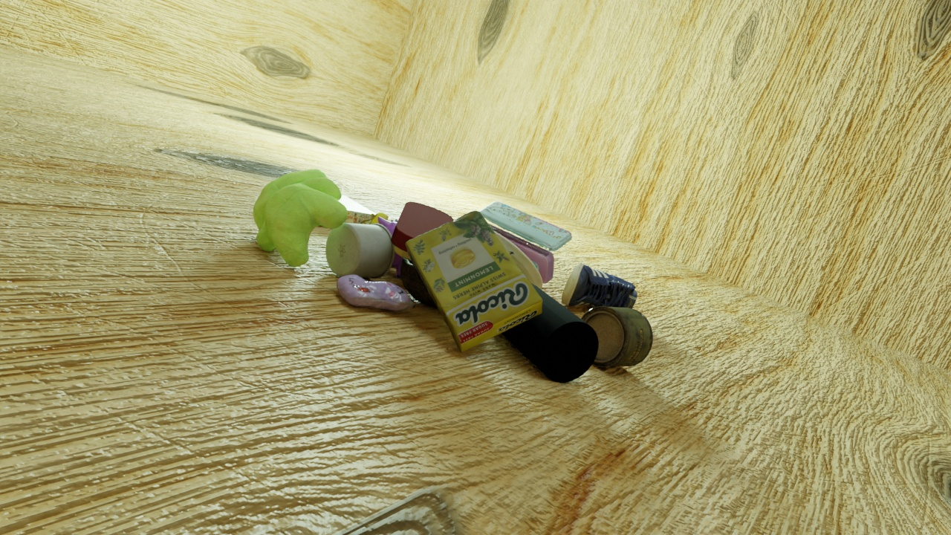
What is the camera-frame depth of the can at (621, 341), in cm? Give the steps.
Edge pixels: (581, 318), (646, 318)
Actual size across the view ~ 9.8 cm
Apparent size = 646 - 581 = 65 px
Focal length ~ 680 px
Depth = focal length * actual size / apparent size = 680 * 9.8 / 65 = 102.5 cm
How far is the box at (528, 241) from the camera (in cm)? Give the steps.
Edge pixels: (485, 206), (552, 277)
Actual size across the view ~ 20.6 cm
Apparent size = sqrt((552 - 485)**2 + (277 - 206)**2) = 98 px
Depth = focal length * actual size / apparent size = 680 * 20.6 / 98 = 142.9 cm
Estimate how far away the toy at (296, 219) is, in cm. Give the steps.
Edge pixels: (329, 179), (262, 249)
Actual size across the view ~ 14.7 cm
Apparent size = sqrt((329 - 262)**2 + (249 - 179)**2) = 97 px
Depth = focal length * actual size / apparent size = 680 * 14.7 / 97 = 103.1 cm
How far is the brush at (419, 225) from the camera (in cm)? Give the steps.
Edge pixels: (396, 253), (443, 212)
Actual size across the view ~ 9.6 cm
Apparent size = sqrt((443 - 396)**2 + (253 - 212)**2) = 62 px
Depth = focal length * actual size / apparent size = 680 * 9.6 / 62 = 105.3 cm
